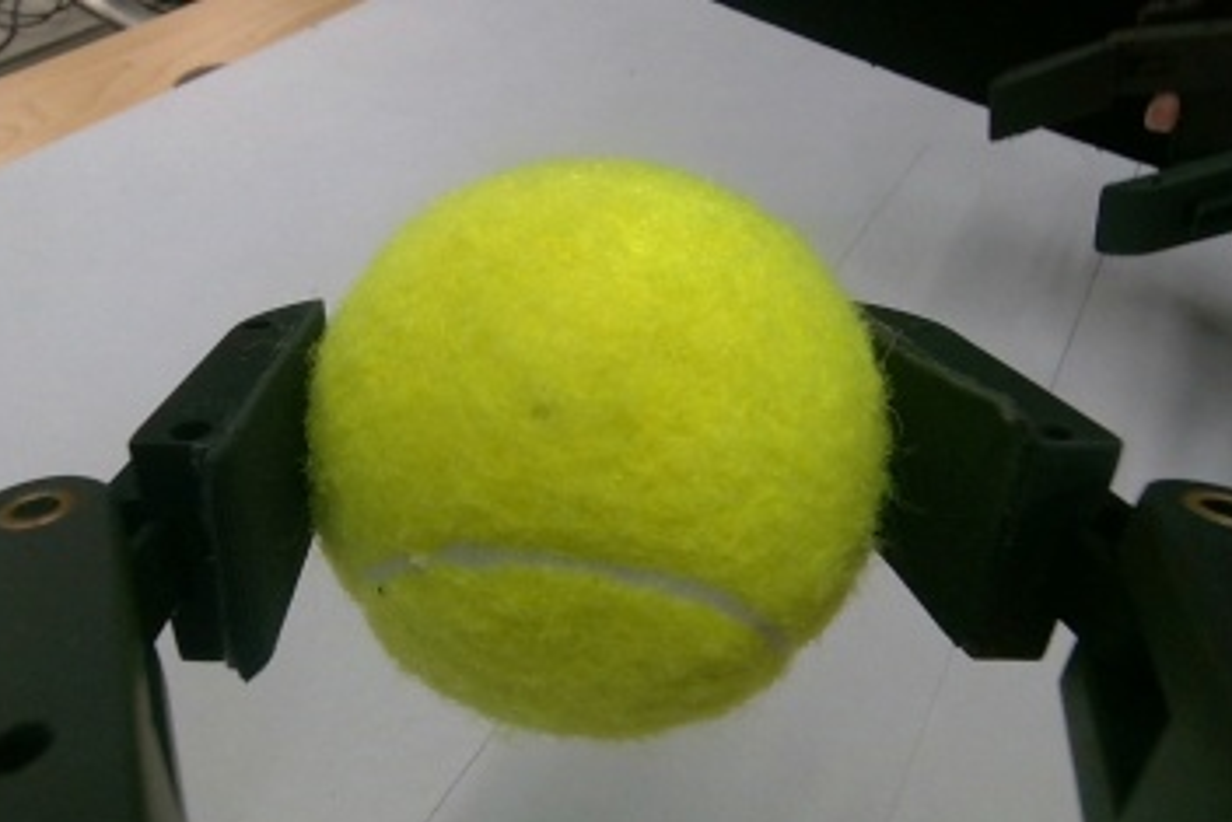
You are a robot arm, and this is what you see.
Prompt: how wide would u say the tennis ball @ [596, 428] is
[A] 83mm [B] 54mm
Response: [B] 54mm

